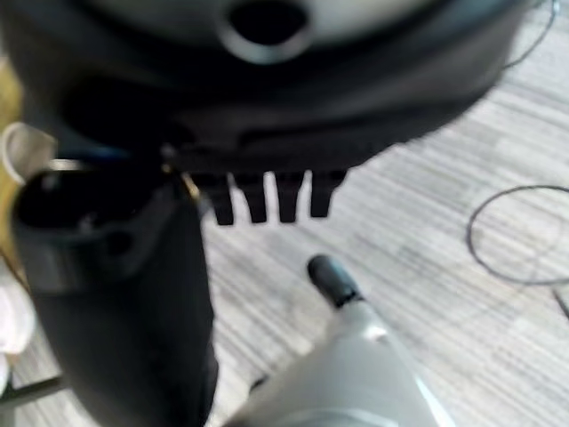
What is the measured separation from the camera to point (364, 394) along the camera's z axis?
0.431ft

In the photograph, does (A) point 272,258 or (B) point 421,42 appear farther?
(A) point 272,258

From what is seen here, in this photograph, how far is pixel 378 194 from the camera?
540mm

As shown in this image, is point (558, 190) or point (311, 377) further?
point (558, 190)

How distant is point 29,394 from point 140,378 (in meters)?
0.603

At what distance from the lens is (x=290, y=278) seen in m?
0.564

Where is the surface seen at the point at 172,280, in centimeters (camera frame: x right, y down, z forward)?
(-2.9, 1.5, 7.0)

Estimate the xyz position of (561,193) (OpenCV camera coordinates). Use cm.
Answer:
(48.4, -5.2, 45.3)

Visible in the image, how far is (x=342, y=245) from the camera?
543 mm

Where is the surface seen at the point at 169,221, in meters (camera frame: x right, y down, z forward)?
(-0.029, 0.000, 0.068)

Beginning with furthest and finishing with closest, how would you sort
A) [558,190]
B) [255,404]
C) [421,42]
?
[558,190] → [255,404] → [421,42]

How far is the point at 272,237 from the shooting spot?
59.2 centimetres

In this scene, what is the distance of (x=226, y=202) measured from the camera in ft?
0.356

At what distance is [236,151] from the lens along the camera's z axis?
0.061 metres

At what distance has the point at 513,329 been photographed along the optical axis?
44.7 centimetres

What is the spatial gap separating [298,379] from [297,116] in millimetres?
150

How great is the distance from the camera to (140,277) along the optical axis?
0.062m

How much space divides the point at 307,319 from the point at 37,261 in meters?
0.530

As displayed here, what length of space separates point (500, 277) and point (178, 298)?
1.876ft

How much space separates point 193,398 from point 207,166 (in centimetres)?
7.5

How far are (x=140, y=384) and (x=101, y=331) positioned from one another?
0.022 metres

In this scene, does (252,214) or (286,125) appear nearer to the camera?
(286,125)

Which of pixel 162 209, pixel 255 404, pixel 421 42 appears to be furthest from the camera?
pixel 255 404
